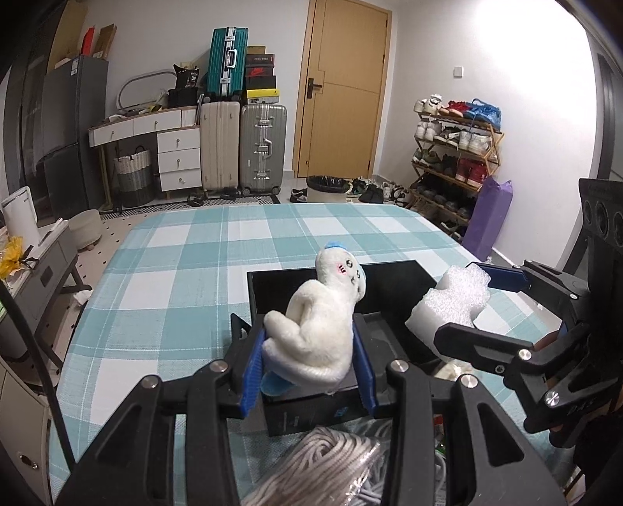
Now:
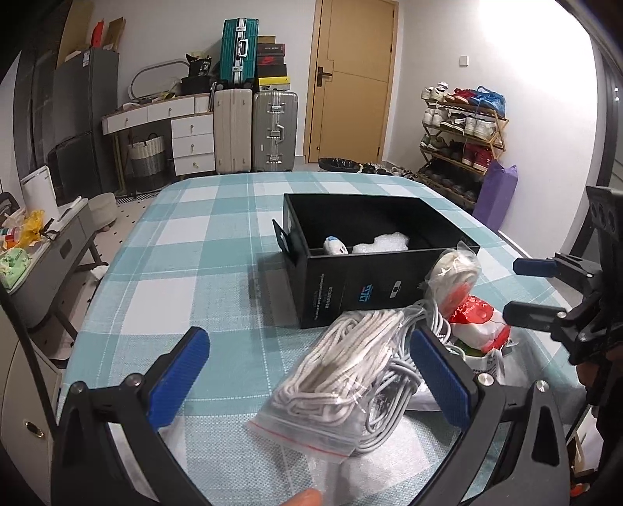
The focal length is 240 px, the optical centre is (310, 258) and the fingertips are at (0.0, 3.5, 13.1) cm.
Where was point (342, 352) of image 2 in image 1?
[303, 488]
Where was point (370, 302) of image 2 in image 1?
[348, 415]
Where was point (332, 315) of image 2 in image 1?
[305, 427]
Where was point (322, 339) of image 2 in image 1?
[289, 461]
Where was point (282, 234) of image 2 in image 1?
[242, 330]
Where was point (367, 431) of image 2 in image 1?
out of view
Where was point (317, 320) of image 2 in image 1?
[287, 432]
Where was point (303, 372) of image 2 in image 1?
[266, 494]
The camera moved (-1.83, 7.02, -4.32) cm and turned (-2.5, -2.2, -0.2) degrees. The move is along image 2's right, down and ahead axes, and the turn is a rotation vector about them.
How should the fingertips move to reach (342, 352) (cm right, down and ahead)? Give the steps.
Match in image 1: (303, 488)
Lens distortion: too large to triangulate
Depth by eye ≈ 13.7 cm
Right of the camera ≈ 2.0 cm
Down from the camera ≈ 5.7 cm
From the fingertips = (right, down, depth) - fingertips = (2.0, 5.7, 13.7) - (0.0, 3.5, 13.1) = (2.0, 2.2, 0.6) cm
If I closed now, would that point be between the fingertips? no
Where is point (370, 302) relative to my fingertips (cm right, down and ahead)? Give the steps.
Match in image 1: (348, 415)
Lens distortion: too large to triangulate
Depth by eye ≈ 19.4 cm
Right of the camera ≈ 5.1 cm
Down from the camera ≈ 3.7 cm
From the fingertips = (right, down, depth) - fingertips = (5.1, 3.7, 19.4) - (0.0, 3.5, 13.1) = (5.1, 0.2, 6.3) cm
If I closed now, would that point be between the fingertips? no
